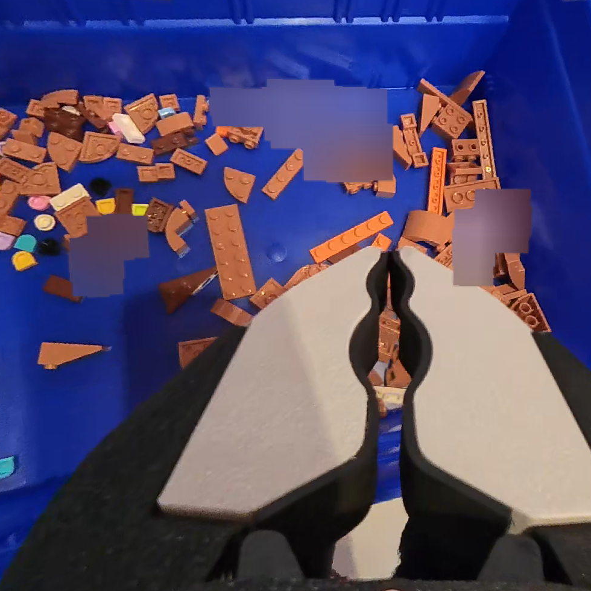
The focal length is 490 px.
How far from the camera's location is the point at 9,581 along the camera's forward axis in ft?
0.212

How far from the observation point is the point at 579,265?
20.7 centimetres

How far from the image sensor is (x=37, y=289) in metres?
0.256

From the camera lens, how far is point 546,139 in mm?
218

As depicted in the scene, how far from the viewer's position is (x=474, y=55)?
257 mm

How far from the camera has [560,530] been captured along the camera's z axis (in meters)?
0.058

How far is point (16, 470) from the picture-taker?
0.241 m

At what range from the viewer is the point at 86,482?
0.245ft

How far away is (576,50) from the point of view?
0.190 meters
